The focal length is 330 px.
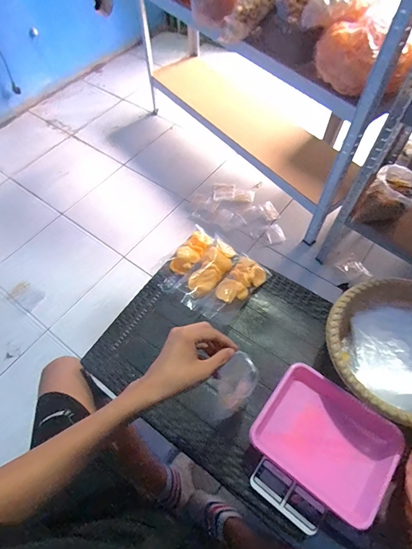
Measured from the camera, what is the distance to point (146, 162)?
1897mm

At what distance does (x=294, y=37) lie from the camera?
1.012 metres

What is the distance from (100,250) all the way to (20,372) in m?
0.577

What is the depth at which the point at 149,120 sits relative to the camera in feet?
6.255

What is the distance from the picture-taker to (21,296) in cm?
135.8

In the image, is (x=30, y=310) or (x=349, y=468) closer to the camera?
(x=349, y=468)

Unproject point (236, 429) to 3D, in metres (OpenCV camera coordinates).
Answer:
(0.060, 0.310, 0.665)

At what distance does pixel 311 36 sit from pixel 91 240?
1.138 meters

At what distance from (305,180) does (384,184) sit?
0.713 m

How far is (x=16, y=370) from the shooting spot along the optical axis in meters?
1.243

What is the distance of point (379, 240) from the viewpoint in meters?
1.125

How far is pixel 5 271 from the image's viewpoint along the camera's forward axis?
4.708ft

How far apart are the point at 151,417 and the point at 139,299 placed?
28.2 centimetres

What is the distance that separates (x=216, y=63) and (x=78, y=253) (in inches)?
53.87

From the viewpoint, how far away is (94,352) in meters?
0.754

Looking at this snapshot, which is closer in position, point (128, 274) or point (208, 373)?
point (208, 373)

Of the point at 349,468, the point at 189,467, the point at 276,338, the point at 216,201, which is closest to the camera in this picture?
the point at 349,468

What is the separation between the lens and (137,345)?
787 millimetres

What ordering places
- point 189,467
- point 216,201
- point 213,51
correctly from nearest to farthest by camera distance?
point 189,467 < point 216,201 < point 213,51

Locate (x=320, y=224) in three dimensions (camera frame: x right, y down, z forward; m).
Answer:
(0.466, -0.203, 1.353)

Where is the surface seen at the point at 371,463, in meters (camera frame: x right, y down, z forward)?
(0.288, 0.329, 0.579)

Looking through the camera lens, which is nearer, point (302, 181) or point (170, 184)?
point (302, 181)

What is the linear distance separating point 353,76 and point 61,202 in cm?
135.1
